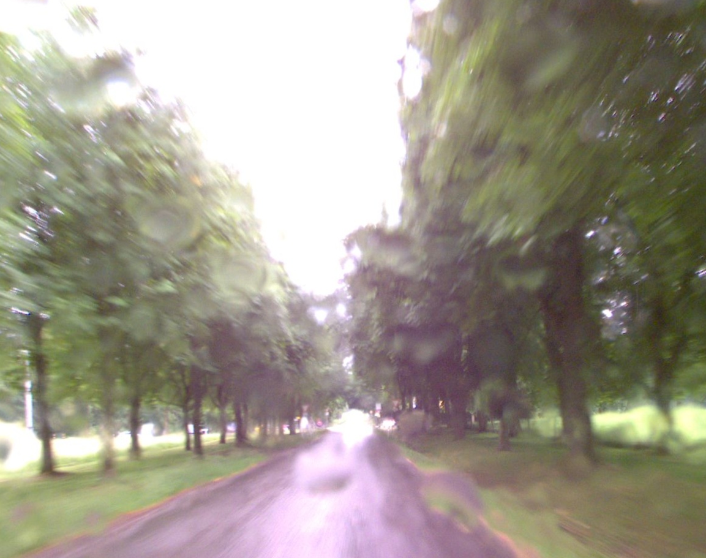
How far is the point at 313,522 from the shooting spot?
25.8ft

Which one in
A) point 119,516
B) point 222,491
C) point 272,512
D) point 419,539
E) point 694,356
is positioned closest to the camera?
point 419,539

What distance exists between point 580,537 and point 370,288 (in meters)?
10.2

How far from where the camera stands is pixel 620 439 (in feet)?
81.4

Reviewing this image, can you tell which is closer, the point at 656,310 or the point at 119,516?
the point at 119,516

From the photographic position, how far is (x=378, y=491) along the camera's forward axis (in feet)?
37.1

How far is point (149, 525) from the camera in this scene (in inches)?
338

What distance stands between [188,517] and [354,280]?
9365 mm

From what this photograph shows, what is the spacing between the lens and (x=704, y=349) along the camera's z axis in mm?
21816

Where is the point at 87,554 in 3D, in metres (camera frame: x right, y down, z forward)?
(-3.31, 3.32, 6.77)

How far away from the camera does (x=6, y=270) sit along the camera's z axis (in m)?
9.53

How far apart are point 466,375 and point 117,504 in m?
51.3

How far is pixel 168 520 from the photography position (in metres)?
8.88

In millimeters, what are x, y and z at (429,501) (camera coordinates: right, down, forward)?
(1355, 3869, 10028)

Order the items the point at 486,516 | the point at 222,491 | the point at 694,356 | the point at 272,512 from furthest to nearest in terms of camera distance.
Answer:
the point at 694,356 > the point at 222,491 > the point at 272,512 > the point at 486,516

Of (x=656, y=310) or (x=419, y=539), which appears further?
(x=656, y=310)

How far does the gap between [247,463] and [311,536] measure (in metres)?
14.9

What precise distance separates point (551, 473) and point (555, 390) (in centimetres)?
2020

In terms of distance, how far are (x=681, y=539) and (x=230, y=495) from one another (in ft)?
27.5

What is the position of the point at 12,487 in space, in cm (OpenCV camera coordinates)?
(-1099, 652, 1796)

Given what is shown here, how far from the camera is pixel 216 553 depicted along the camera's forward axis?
6.37m

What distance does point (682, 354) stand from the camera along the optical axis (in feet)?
67.1

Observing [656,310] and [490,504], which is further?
[656,310]
